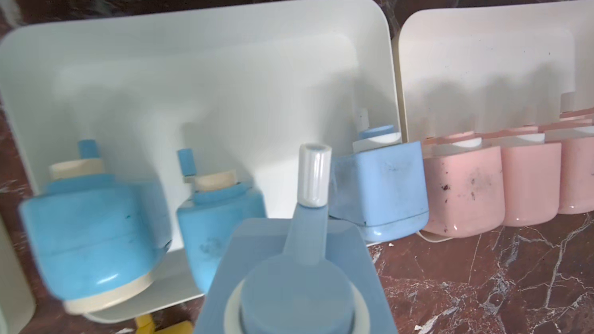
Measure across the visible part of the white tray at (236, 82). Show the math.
True size ≈ 27.2 cm
Opposite edges: (32, 187), (393, 70)
Apparent size = √((393 − 32)² + (187 − 70)²) = 379 px
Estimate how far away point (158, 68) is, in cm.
21.5
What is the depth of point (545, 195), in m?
0.222
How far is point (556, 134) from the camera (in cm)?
24.1
